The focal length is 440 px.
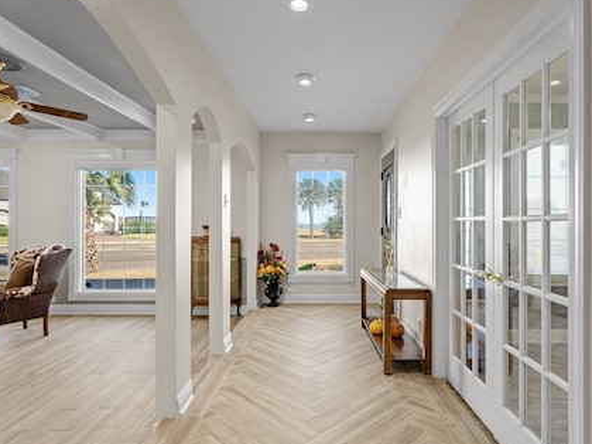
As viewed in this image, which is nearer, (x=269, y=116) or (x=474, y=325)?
(x=474, y=325)

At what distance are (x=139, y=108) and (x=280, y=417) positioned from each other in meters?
4.13

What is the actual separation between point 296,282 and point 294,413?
158 inches

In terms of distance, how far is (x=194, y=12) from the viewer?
2.95m

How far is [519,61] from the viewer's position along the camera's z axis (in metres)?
2.14

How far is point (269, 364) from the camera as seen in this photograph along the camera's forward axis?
385 centimetres

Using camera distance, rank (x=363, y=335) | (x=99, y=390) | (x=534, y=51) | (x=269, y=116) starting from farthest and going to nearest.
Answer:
(x=269, y=116) → (x=363, y=335) → (x=99, y=390) → (x=534, y=51)

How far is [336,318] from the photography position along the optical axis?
5681 millimetres

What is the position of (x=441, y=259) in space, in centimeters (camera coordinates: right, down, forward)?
(113, 29, 334)

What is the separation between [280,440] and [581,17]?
241 cm

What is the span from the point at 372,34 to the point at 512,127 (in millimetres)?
1407

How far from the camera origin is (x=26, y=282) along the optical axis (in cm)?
522

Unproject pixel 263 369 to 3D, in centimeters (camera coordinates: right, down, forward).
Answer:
(-27, 125, 370)

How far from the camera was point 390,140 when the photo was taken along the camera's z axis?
565cm

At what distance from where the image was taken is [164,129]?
285 cm

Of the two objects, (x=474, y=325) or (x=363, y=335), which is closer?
(x=474, y=325)

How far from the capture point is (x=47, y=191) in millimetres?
6655

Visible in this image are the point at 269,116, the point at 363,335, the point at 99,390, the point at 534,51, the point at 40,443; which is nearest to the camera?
the point at 534,51

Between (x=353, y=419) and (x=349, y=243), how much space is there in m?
4.20

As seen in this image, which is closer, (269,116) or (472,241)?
(472,241)

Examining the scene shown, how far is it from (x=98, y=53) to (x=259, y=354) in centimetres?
294

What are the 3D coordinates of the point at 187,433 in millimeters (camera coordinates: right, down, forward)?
(-627, 1232, 2571)

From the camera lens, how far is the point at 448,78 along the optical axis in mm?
3133
